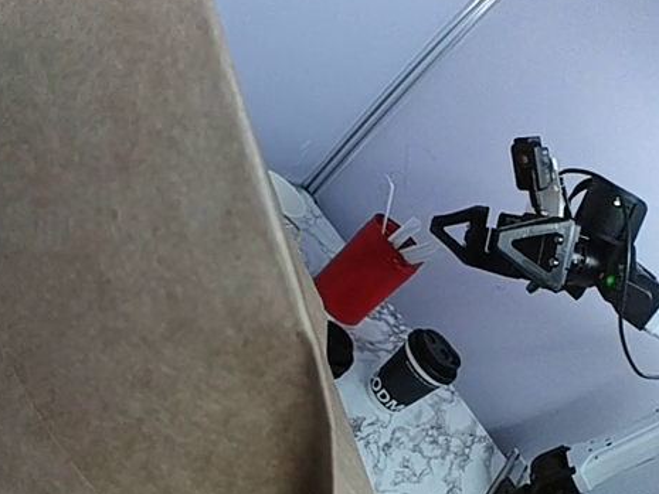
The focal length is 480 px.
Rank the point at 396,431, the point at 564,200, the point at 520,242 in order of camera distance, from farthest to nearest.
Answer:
the point at 396,431 > the point at 564,200 > the point at 520,242

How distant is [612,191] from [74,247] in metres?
0.50

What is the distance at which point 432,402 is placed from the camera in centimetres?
75.6

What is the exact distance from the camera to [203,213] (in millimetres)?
65

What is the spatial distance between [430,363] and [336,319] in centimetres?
19.8

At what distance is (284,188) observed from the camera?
0.98 m

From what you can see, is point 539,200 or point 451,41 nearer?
point 539,200

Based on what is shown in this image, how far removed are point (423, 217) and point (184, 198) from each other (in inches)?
36.82

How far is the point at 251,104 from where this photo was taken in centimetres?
80.0

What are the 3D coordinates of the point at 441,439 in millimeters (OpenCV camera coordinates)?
(177, 301, 696)

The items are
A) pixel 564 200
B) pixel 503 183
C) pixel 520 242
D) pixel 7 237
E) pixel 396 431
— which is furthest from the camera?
pixel 503 183

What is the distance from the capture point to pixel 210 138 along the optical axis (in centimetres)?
6.4

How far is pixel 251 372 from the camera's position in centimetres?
7.0

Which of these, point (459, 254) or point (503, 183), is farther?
point (503, 183)

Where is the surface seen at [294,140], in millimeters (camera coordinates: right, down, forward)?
(-71, -215, 954)

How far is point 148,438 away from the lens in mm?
70

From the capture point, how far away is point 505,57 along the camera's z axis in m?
0.88

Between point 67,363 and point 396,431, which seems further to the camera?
point 396,431

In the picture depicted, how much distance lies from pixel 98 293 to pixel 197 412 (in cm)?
2.4

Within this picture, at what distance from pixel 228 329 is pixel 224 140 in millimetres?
27

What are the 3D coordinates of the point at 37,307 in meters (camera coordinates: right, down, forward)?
(-0.044, 0.009, 0.063)

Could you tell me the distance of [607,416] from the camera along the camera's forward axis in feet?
2.43

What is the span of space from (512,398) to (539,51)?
2.240 ft
